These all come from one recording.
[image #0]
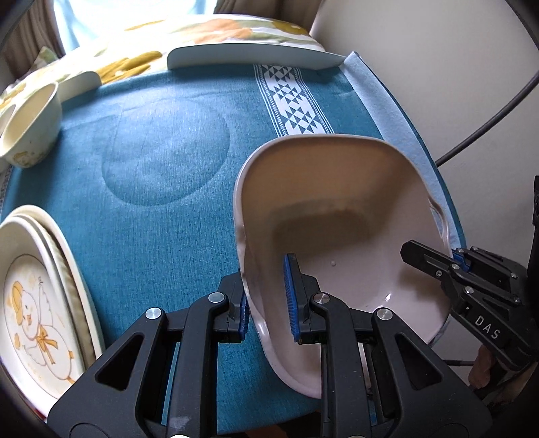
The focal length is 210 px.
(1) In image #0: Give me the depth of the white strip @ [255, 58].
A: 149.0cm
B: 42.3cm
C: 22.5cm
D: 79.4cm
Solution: C: 22.5cm
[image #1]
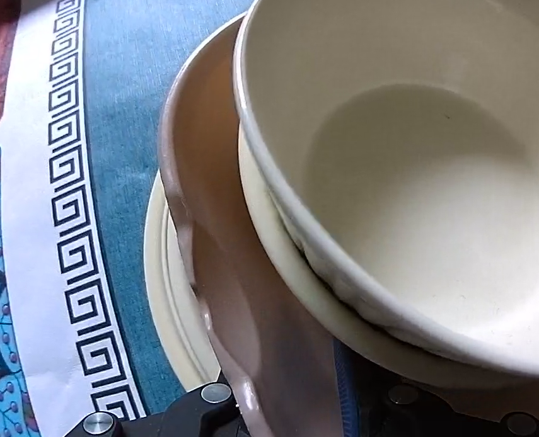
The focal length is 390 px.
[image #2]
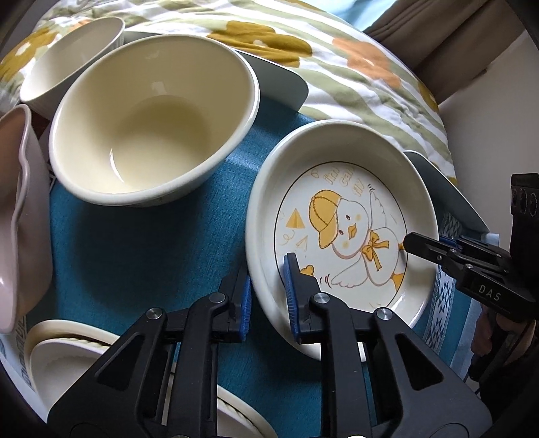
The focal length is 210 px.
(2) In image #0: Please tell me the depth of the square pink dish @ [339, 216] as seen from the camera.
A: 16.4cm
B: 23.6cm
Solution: A: 16.4cm
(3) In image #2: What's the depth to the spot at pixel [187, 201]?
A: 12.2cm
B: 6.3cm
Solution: A: 12.2cm
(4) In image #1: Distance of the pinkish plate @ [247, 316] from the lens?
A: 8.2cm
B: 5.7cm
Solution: A: 8.2cm
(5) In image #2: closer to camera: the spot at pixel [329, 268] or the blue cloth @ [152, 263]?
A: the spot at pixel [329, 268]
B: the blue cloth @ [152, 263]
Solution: B: the blue cloth @ [152, 263]
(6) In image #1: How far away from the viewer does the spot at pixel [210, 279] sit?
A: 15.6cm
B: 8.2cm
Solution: B: 8.2cm
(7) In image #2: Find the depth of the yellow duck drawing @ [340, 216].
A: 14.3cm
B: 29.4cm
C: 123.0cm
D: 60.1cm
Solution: A: 14.3cm
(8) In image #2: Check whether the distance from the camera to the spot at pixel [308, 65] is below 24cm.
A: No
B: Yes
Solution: A: No
